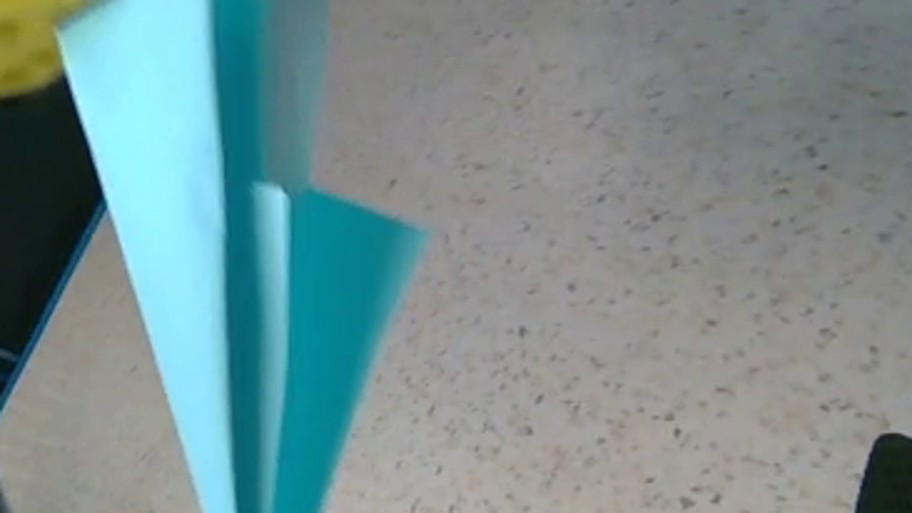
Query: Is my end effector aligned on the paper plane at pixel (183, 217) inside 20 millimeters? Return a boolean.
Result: False
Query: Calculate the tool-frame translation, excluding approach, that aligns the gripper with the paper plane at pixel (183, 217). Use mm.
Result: It's 38 millimeters left and 26 millimeters down in the gripper's frame.
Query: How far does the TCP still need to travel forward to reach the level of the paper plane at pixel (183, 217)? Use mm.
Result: 90 millimeters more.
